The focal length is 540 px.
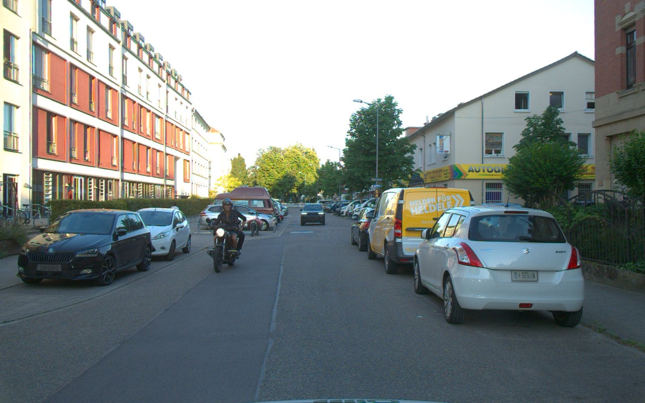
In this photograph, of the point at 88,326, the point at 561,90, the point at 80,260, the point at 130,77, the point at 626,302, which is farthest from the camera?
the point at 130,77

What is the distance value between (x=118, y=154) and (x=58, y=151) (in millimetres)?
10961

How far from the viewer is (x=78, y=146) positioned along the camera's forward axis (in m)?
37.1

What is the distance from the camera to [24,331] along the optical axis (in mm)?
7100

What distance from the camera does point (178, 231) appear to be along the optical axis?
54.4 feet

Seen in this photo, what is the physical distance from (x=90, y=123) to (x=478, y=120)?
2814 centimetres

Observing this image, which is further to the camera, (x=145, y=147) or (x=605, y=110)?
(x=145, y=147)

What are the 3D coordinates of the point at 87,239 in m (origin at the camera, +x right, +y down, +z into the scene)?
(-4.79, 0.79, 10.83)

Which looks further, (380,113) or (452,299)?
(380,113)

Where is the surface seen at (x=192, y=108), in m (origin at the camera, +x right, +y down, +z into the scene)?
(-18.37, -11.63, 73.82)

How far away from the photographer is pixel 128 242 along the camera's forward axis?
12.0 metres

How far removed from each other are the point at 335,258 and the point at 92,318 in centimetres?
830

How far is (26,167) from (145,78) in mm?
24385

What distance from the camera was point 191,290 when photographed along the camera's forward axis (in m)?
9.99

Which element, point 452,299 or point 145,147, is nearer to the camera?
point 452,299

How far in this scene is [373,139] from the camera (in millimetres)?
41537

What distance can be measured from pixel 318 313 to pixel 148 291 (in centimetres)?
417

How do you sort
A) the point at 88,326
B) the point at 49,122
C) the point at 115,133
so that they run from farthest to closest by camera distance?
1. the point at 115,133
2. the point at 49,122
3. the point at 88,326

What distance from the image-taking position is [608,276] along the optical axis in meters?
9.98

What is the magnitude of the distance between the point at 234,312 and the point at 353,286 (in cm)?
299

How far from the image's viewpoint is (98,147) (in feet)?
134

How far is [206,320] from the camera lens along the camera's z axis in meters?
7.17

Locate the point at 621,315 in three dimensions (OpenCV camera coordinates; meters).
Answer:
(3.98, 1.52, 7.36)
